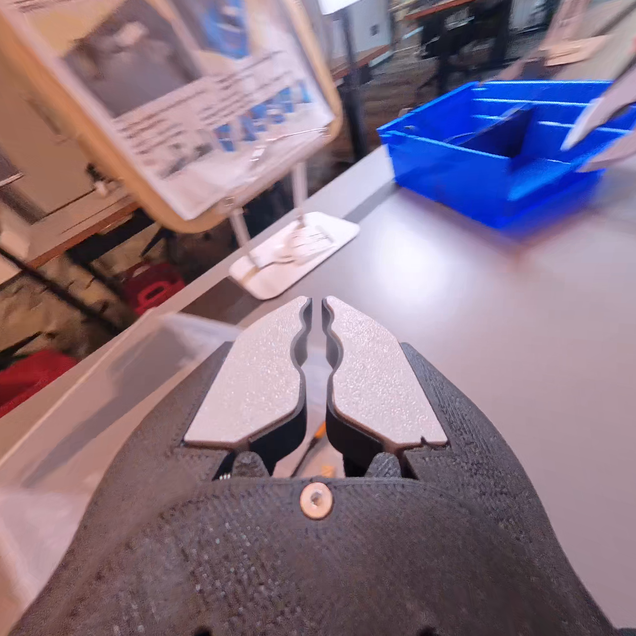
How far does the camera sit from the surface at (107,309), in centimetres? Use a full sentence. The surface at (107,309) lies at roughly 216.1 cm from the camera.
How far does the surface at (414,6) lie from the point of view of this shot, in centimetres? Use a full sentence. From the lens, the surface at (414,6) is about 432.9 cm away.
Which is further into the scene, the surface at (33,537) or the surface at (143,487)? Use a full sentence. Measured from the camera, the farther of the surface at (33,537) and the surface at (143,487) is the surface at (33,537).
